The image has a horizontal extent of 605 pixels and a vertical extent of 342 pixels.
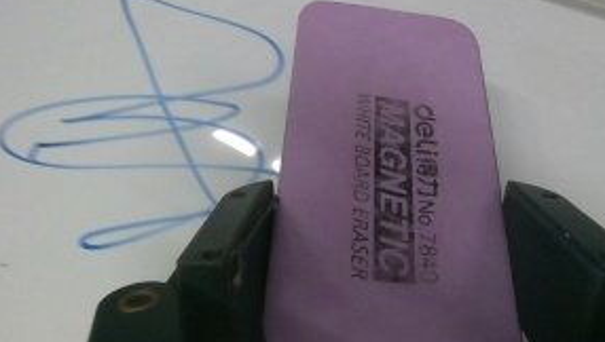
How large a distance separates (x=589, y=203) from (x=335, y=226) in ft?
0.28

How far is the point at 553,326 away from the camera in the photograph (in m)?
0.07

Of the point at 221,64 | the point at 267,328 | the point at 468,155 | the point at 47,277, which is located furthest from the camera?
the point at 221,64

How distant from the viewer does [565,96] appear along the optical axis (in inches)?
5.84

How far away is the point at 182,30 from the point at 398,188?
0.12m

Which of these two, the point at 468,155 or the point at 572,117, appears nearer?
the point at 468,155

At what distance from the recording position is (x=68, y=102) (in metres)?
0.17

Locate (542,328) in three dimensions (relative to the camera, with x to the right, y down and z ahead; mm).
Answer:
(43, 28, 78)

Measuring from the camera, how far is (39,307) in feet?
0.45

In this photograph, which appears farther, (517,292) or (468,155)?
(468,155)

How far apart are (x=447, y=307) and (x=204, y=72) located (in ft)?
0.41

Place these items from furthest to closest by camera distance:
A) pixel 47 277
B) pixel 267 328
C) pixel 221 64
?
pixel 221 64, pixel 47 277, pixel 267 328

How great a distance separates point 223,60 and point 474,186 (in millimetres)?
109

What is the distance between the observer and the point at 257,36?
0.18 metres

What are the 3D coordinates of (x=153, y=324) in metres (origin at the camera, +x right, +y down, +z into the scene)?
(-0.020, 0.021, 0.063)

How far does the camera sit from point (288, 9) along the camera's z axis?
7.24 inches

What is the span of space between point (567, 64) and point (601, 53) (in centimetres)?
1.3

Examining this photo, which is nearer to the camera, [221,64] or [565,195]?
[565,195]

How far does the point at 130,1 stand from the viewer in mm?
198

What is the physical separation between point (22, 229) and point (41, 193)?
1.3 cm

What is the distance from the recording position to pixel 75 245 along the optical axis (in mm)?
145

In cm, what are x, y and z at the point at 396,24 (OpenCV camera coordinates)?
(3.2, -4.9, 15.5)

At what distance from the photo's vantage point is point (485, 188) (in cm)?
10.4
